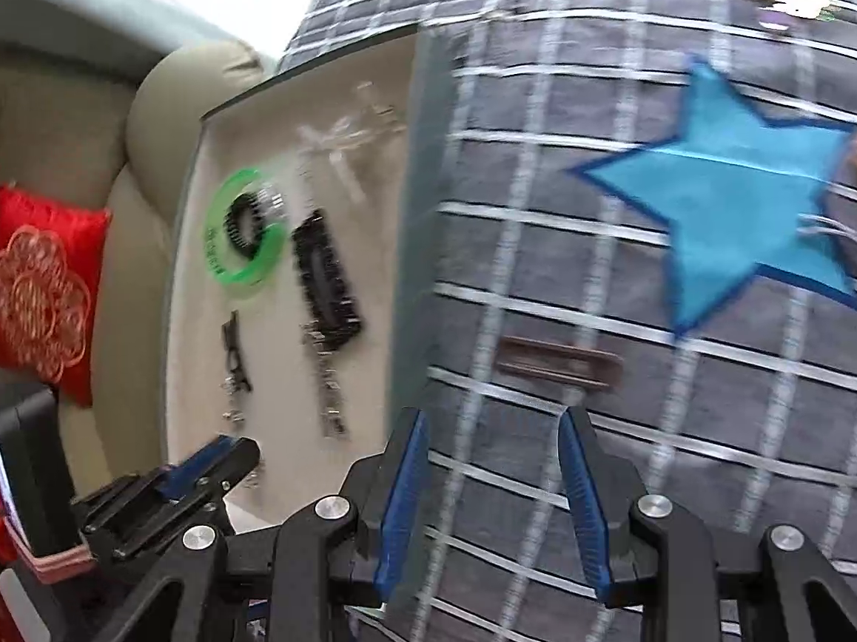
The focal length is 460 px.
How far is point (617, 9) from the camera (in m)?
0.196
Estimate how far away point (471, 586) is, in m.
0.194
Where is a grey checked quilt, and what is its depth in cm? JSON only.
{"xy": [724, 468], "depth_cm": 15.9}
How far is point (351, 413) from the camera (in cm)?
22.7
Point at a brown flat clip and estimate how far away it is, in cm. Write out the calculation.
Pixel: (558, 362)
Opposite edges: (496, 352), (619, 377)
Span in pixels = √((619 − 496)² + (377 − 352)²) = 126 px
Actual span ≈ 5.5 cm
Distance = focal length × actual span ÷ span in pixels = 460 × 5.5 ÷ 126 = 20.1 cm
